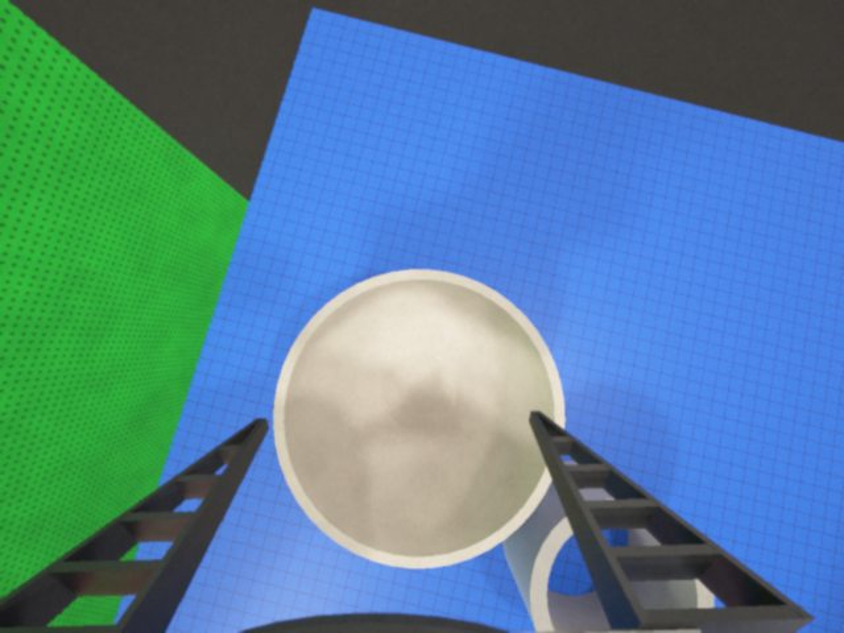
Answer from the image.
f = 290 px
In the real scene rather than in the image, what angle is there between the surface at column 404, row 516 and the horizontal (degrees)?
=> 68
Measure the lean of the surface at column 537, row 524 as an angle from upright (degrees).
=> 0
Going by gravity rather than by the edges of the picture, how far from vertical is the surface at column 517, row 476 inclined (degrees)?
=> 13
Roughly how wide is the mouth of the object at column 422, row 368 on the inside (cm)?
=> 12.9
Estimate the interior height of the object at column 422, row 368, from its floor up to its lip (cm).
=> 5.8
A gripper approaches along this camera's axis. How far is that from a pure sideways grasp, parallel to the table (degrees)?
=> 85
